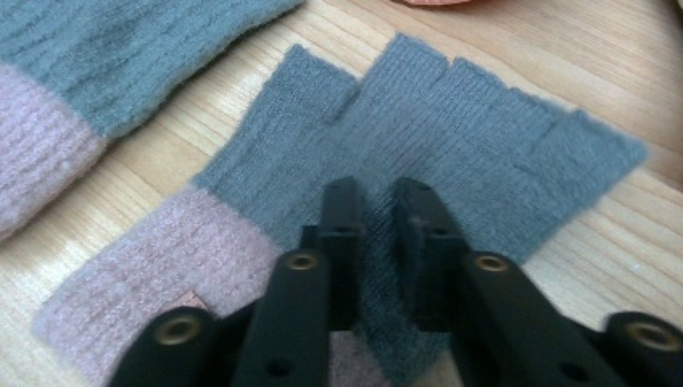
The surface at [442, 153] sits 10.4 cm from the camera.
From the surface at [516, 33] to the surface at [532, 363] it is 14.8 cm.
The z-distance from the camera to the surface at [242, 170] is 12.0 cm.
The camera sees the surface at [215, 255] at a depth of 9.6 cm.
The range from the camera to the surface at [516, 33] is 15.0 cm.
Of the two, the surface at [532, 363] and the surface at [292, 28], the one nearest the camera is the surface at [532, 363].
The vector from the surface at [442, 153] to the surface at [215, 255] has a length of 7.2 cm.
